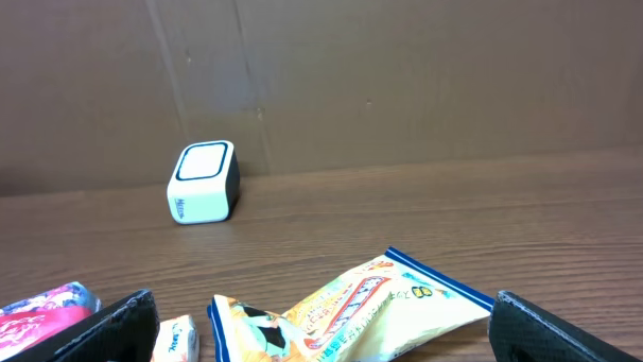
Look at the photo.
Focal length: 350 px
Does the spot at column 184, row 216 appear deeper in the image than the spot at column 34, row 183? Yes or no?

no

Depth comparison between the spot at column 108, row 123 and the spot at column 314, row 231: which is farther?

spot at column 108, row 123

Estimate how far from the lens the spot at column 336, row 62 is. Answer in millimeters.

562

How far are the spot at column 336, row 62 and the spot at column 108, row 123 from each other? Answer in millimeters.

447

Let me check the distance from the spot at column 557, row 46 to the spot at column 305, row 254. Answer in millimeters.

493

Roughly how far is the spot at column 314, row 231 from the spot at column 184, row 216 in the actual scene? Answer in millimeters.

203

